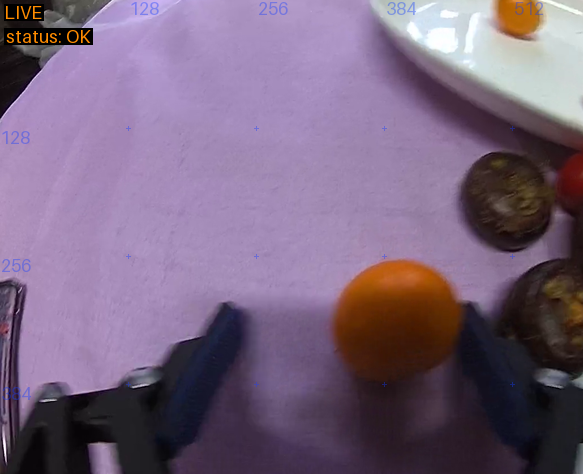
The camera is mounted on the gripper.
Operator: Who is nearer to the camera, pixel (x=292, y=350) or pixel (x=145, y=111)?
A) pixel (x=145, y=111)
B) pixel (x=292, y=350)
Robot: B) pixel (x=292, y=350)
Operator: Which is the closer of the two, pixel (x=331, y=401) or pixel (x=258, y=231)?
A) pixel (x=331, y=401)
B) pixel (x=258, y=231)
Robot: A) pixel (x=331, y=401)
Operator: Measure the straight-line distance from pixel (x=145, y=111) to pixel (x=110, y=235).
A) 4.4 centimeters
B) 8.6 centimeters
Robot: B) 8.6 centimeters
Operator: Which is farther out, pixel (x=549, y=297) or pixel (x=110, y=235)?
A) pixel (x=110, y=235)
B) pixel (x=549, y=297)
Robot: A) pixel (x=110, y=235)
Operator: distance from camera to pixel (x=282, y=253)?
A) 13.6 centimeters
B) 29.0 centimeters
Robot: A) 13.6 centimeters
